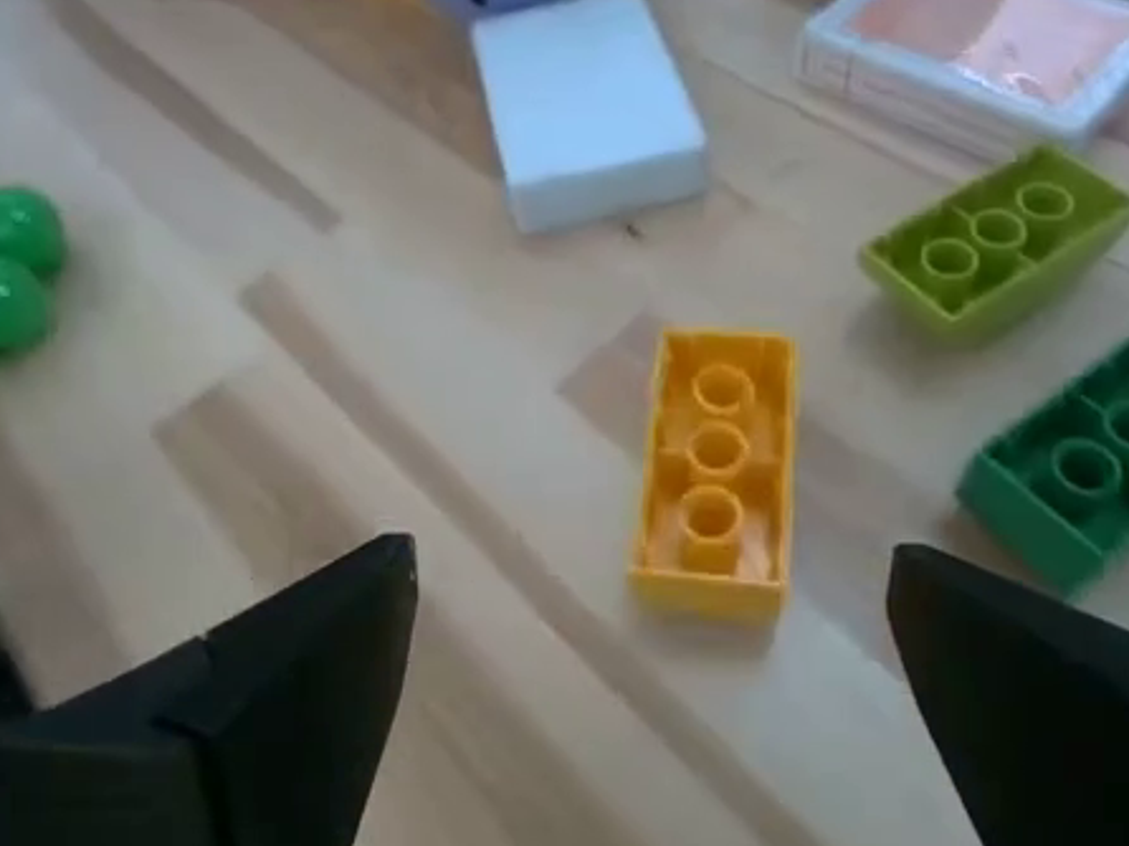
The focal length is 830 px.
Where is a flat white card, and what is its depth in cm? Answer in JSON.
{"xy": [583, 105], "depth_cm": 25.3}
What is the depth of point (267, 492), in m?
0.21
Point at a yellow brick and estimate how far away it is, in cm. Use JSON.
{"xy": [715, 467], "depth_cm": 18.3}
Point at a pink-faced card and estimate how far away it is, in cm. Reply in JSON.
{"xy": [988, 39], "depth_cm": 25.1}
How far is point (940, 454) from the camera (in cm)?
19.6
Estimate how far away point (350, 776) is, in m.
0.09
